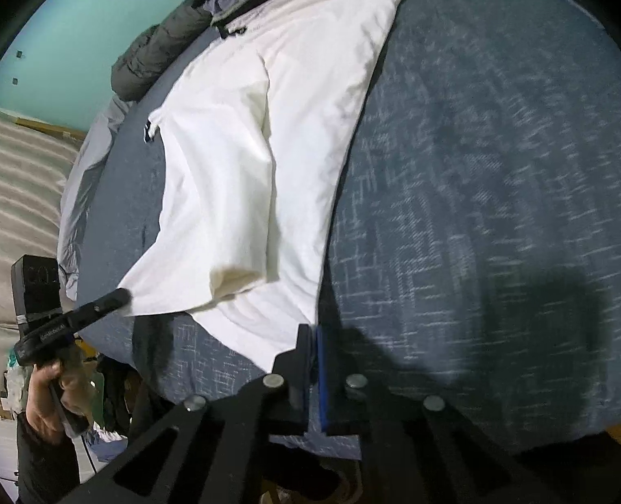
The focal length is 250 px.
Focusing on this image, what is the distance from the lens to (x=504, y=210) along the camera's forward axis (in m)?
0.111

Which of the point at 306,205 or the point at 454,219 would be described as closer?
the point at 454,219

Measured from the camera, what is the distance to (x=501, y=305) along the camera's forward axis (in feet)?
0.338

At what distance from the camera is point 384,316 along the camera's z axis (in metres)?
0.138

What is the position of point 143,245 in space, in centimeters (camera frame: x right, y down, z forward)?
(-28.6, -1.5, 36.1)

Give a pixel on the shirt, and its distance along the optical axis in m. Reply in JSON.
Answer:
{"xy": [232, 152], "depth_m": 0.215}

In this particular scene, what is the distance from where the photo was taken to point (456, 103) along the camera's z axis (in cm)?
13.7

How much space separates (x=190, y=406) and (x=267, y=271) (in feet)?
0.385

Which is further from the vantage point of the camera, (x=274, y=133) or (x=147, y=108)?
(x=147, y=108)

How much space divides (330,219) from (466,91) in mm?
150

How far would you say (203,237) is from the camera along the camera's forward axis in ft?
0.664

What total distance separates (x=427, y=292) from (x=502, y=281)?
45 mm

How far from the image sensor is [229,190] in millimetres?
198

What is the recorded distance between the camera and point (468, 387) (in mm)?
102

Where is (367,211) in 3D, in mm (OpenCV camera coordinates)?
(37, -26, 158)

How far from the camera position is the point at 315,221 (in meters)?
0.164

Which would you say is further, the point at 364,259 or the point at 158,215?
the point at 158,215
